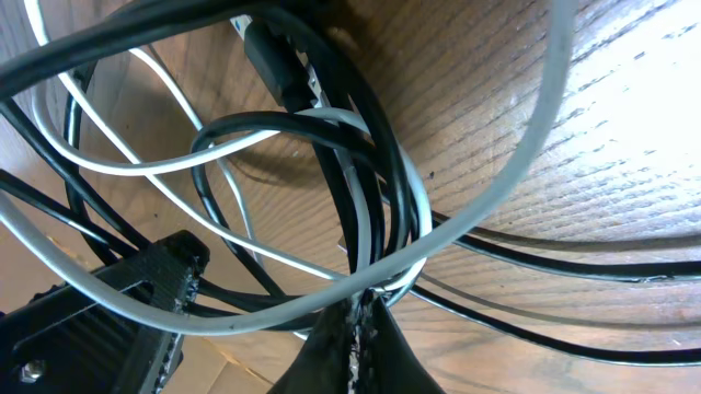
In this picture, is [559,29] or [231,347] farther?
[231,347]

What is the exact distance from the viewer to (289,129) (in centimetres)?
9.0

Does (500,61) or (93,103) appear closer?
(500,61)

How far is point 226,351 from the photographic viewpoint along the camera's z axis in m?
0.783

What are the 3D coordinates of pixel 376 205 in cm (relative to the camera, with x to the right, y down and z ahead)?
(0.8, 0.3, 9.6)

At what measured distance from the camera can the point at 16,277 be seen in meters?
0.683

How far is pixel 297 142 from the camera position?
0.131 m

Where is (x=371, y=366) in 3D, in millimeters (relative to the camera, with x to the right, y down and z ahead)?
(4, 30, 62)

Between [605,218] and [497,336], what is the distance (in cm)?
9.6

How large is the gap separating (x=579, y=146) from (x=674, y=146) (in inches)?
0.65

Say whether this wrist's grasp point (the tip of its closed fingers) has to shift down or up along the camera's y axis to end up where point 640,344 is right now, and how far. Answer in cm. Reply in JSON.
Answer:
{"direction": "down", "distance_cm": 1.8}

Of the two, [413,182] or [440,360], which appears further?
[440,360]

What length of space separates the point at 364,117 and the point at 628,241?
0.262 feet

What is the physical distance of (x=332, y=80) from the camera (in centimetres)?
8.5

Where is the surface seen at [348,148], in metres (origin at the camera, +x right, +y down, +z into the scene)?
(0.000, -0.012, 0.087)

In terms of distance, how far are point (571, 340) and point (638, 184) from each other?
89 millimetres

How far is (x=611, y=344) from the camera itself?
0.434 ft

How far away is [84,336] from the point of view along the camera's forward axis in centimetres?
12.4

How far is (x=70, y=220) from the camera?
12.1 centimetres

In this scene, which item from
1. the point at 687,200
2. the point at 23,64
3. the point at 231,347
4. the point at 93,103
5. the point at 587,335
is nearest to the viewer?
the point at 23,64

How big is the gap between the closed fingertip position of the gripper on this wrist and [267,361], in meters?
0.571

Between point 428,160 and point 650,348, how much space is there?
0.106 m

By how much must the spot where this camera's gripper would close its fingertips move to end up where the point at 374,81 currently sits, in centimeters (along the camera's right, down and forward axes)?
(0.7, -6.6, 0.2)

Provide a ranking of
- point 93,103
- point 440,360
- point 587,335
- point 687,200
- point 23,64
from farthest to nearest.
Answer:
point 440,360
point 93,103
point 587,335
point 687,200
point 23,64

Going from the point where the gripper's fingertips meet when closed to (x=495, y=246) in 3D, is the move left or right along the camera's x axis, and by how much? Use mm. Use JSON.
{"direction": "right", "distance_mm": 50}

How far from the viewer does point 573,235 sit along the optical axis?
103 millimetres

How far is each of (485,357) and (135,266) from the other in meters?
0.176
